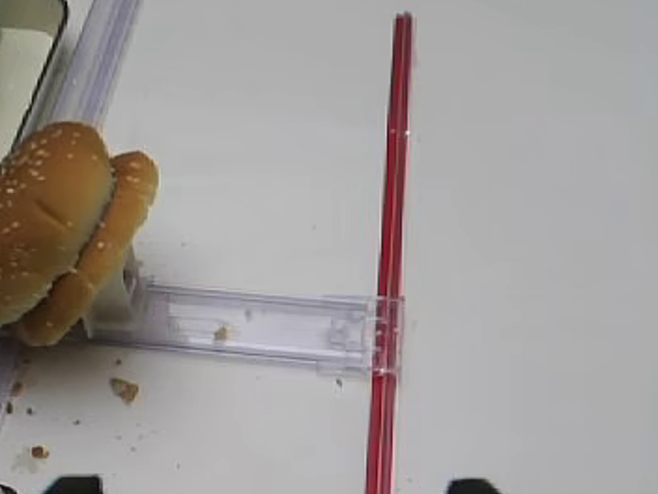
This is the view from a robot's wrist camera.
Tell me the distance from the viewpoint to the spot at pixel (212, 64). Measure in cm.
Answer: 51.8 centimetres
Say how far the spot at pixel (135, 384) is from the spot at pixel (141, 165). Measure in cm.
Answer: 9.5 centimetres
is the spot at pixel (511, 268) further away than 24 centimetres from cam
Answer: Yes
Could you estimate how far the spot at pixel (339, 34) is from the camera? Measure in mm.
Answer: 539 millimetres
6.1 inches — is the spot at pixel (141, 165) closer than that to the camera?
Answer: No
